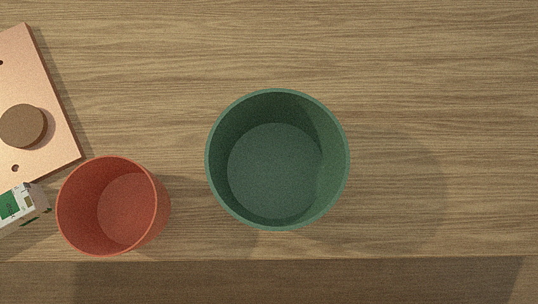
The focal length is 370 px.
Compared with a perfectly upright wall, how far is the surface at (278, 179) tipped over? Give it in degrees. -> 90
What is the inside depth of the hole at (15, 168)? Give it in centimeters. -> 0.4
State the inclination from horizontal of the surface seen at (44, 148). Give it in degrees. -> 0
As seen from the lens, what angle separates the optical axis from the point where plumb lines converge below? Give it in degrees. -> 11
